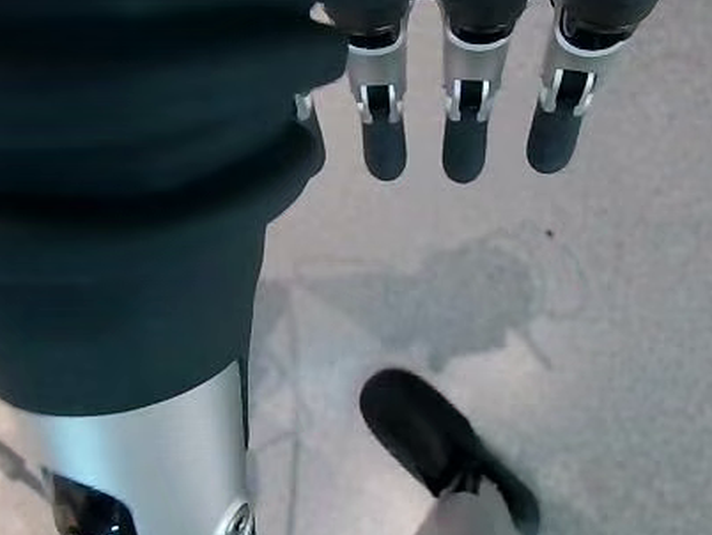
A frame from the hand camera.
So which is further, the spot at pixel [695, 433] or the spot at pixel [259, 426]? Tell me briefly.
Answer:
The spot at pixel [259, 426].
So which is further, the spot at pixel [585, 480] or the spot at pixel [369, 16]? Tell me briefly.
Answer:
The spot at pixel [585, 480].
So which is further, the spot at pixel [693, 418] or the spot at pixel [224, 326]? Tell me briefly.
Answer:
The spot at pixel [693, 418].
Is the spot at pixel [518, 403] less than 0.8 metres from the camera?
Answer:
yes
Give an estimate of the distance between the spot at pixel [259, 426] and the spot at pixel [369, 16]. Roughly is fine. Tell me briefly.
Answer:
Looks like 0.48 metres.
